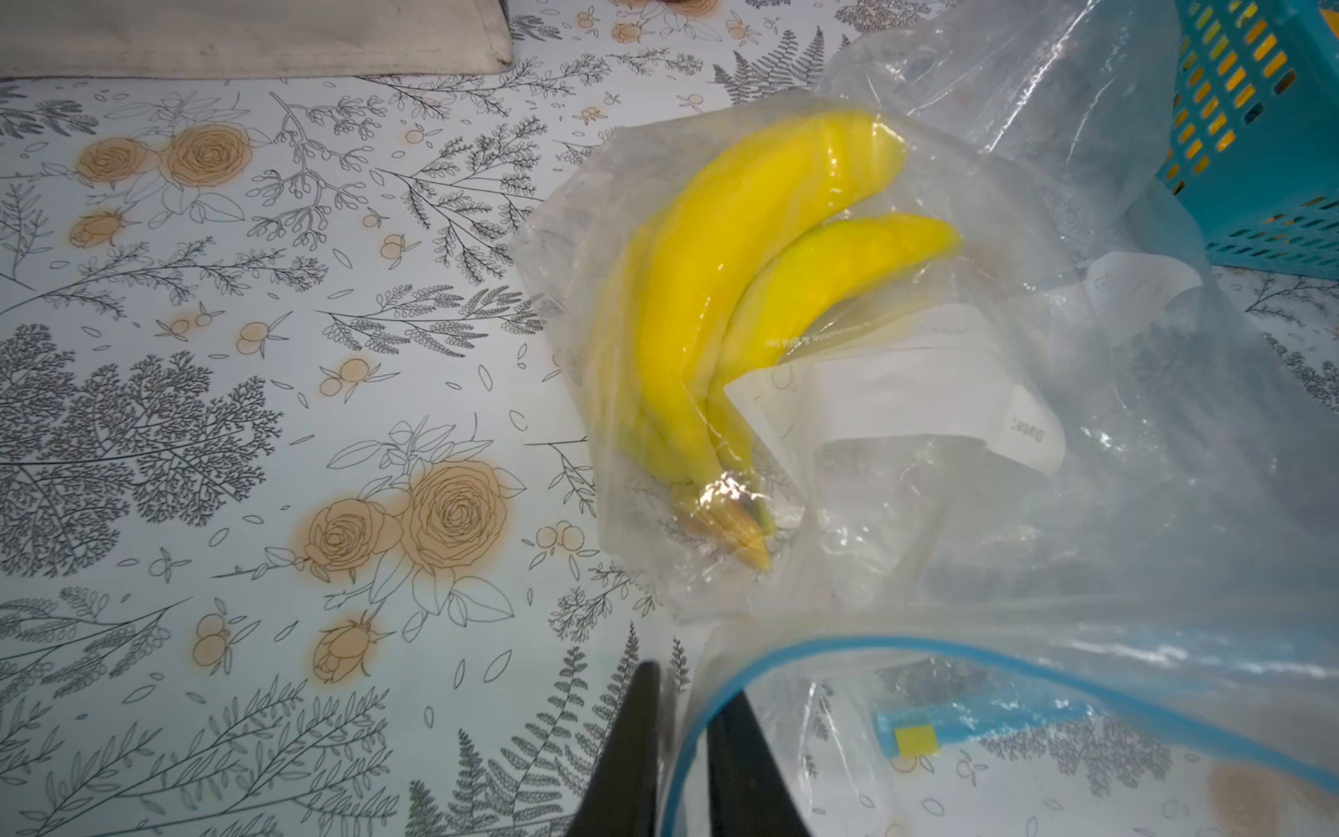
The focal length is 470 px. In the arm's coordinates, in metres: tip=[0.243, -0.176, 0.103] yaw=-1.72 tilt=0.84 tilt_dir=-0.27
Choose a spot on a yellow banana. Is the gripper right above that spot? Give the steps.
Yellow banana: pixel (848, 257)
Where the gripper would land: (646, 647)
Offset right in the picture ≈ 0.068 m
Offset up in the picture ≈ 0.127 m
Picture right, in the arm's axes = (cos(yaw), sin(yaw)) = (cos(-1.72), sin(-1.72)) = (-0.149, -0.989)
Picture up, in the arm's axes = (-sin(yaw), cos(yaw)) = (0.989, -0.149)
Move = offset right · picture right + offset up · picture up = 0.068 · (-0.149, -0.989) + 0.127 · (0.989, -0.149) = (0.115, -0.086) m
Target = tip + move = (0.243, -0.176) + (0.115, -0.086) = (0.358, -0.262) m
Length of the move = √(0.115² + (-0.086)²) = 0.144 m
Lined up (within 0.02 m)? 0.144 ≥ 0.02, so no
